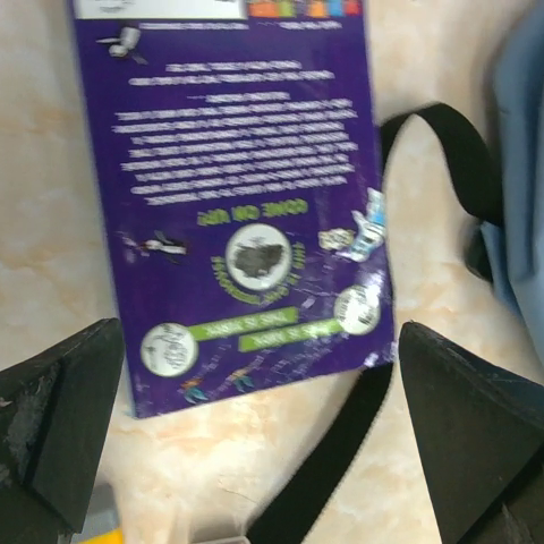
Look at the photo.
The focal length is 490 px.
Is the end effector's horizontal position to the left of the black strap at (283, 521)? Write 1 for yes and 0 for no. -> 1
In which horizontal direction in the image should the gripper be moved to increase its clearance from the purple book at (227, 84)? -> right
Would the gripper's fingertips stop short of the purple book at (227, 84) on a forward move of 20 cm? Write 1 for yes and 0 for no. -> 0
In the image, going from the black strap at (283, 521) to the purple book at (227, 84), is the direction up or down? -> up
